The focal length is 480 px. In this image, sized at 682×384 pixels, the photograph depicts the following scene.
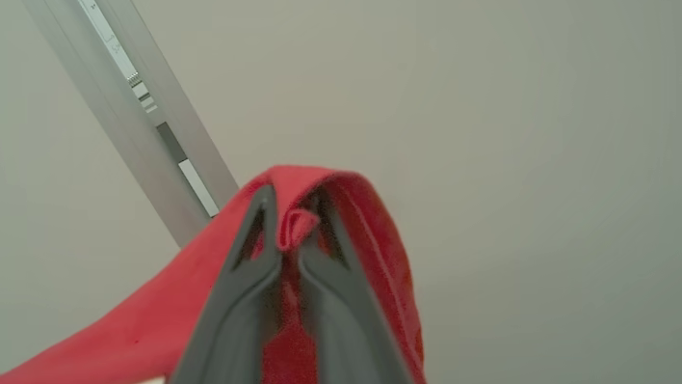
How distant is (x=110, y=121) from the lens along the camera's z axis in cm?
41.8

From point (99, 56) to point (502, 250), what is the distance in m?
0.40

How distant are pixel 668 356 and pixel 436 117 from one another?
1.014 ft

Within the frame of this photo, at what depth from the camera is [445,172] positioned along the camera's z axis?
0.42 m

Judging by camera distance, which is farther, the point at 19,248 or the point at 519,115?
the point at 19,248

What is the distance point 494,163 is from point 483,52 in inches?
3.62

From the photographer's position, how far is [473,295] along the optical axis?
0.46 metres

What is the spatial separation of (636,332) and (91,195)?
0.52 metres

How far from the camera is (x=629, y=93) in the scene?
0.39 m

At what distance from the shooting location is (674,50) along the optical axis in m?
0.38

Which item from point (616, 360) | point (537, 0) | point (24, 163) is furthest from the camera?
point (616, 360)

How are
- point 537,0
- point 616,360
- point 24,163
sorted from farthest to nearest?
point 616,360
point 24,163
point 537,0

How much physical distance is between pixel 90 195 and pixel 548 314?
44.4cm

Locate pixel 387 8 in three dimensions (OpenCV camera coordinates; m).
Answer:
(0.036, -0.145, 0.374)

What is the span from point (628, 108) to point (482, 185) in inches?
4.86

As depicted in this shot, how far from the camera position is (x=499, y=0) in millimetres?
371

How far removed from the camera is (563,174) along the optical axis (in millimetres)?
417

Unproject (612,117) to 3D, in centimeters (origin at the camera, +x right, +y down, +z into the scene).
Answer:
(21.1, -5.9, 40.0)

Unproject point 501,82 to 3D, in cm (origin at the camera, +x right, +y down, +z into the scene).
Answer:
(12.5, -8.7, 39.2)

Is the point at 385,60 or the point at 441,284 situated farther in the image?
the point at 441,284

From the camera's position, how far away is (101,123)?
41.8cm

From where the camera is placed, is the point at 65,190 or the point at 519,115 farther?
the point at 65,190

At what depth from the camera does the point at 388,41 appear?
0.38 metres
